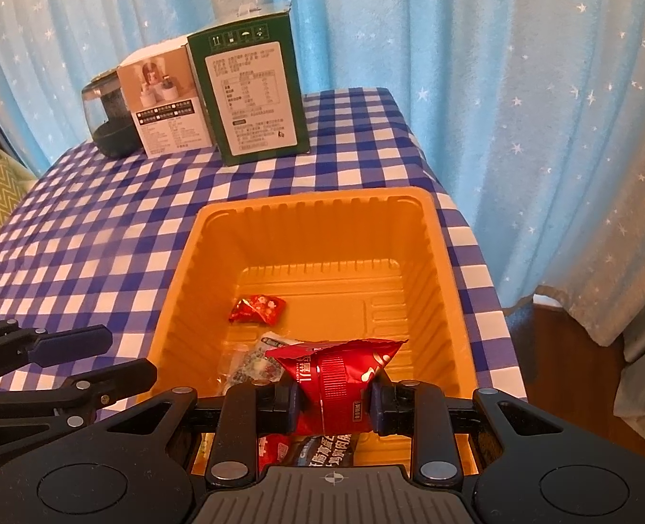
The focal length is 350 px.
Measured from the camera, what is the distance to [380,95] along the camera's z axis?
62.8cm

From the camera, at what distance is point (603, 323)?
919mm

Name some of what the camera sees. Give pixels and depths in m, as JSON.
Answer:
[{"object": "shiny red snack packet", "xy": [339, 381], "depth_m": 0.111}, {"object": "small red sachet", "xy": [257, 309], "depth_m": 0.298}, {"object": "orange tray", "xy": [444, 286], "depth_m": 0.236}]

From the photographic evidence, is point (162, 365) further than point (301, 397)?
Yes

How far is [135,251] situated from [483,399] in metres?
0.423

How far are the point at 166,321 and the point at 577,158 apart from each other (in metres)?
0.853

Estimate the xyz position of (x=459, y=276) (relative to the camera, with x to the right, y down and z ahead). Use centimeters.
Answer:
(12.7, 1.2, 31.8)

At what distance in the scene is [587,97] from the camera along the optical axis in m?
0.532

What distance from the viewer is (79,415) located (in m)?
0.112

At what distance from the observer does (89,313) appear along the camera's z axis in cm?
34.3

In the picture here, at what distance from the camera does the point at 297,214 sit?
323 mm

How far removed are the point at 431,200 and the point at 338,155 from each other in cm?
21.2

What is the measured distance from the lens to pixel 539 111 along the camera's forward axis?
0.597m

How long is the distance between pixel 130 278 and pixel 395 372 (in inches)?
12.05

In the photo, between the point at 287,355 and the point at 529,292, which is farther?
the point at 529,292

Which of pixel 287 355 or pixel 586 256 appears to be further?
pixel 586 256

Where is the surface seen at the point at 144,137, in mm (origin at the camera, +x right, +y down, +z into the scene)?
(-311, -221, 545)

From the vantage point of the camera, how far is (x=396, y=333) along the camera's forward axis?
28.8cm
